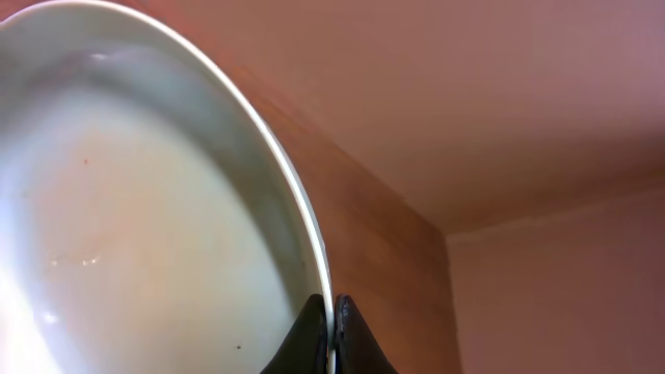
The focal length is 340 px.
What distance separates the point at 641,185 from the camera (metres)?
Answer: Maybe 0.689 metres.
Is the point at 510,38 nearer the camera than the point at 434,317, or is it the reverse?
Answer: The point at 510,38 is the nearer one.
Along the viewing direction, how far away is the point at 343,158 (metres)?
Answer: It's 0.657 metres away.
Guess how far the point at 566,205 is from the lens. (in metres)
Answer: I'd estimate 0.777 metres.
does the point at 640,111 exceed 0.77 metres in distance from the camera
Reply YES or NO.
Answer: NO
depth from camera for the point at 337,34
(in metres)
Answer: It's roughly 0.435 metres from the lens.
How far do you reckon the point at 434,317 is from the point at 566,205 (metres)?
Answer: 0.403 metres or so.
